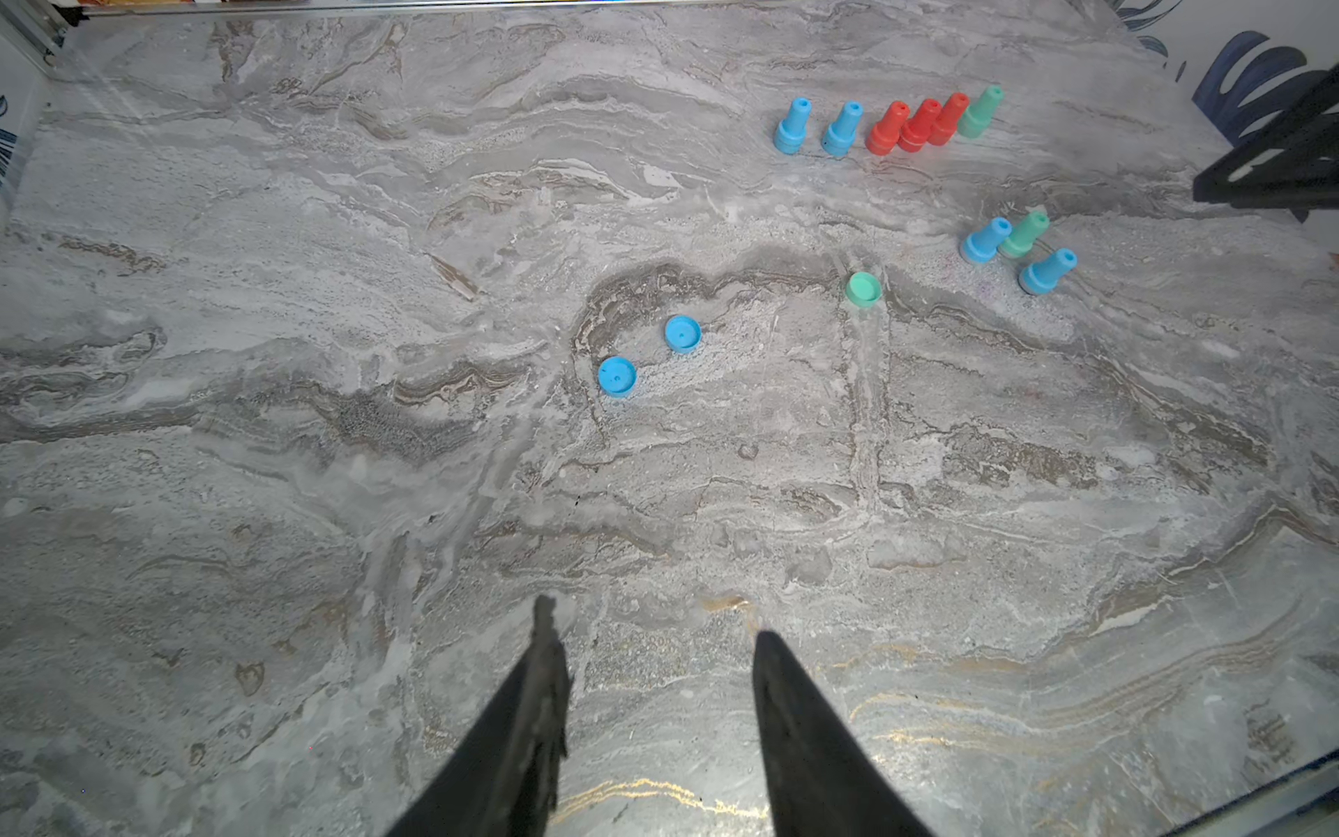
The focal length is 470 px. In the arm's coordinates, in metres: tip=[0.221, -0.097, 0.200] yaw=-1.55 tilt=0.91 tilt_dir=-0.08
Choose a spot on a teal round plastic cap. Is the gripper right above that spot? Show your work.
Teal round plastic cap: at (862, 286)
Going straight down, the gripper lands at: (618, 639)
Gap right in the picture: about 0.187 m
Gap up in the picture: about 0.237 m
Picture right, in the arm's axes = (cos(yaw), sin(yaw)) = (cos(-1.55), sin(-1.55)) = (0.021, -1.000)
Picture up, in the arm's axes = (-sin(yaw), cos(yaw)) = (1.000, 0.021)
Move = gap right * picture right + gap up * picture up = 0.187 * (0.021, -1.000) + 0.237 * (1.000, 0.021) = (0.241, -0.182) m
Target = tip + move = (0.221, -0.097) + (0.241, -0.182) = (0.462, -0.279) m
Length of the move = sqrt(0.241^2 + (-0.182)^2) = 0.302 m
Lined up (within 0.02 m)? 0.302 >= 0.02, so no
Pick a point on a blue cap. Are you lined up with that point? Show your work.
Blue cap: at (616, 370)
Going straight down, the gripper lands at: (618, 639)
Gap right in the picture: about -0.007 m
Gap up in the picture: about 0.156 m
Picture right, in the arm's axes = (cos(yaw), sin(yaw)) = (cos(-1.55), sin(-1.55)) = (0.021, -1.000)
Picture up, in the arm's axes = (-sin(yaw), cos(yaw)) = (1.000, 0.021)
Move = gap right * picture right + gap up * picture up = -0.007 * (0.021, -1.000) + 0.156 * (1.000, 0.021) = (0.156, 0.010) m
Target = tip + move = (0.221, -0.097) + (0.156, 0.010) = (0.377, -0.087) m
Length of the move = sqrt(0.156^2 + 0.010^2) = 0.156 m
Lined up (within 0.02 m)? 0.156 >= 0.02, so no
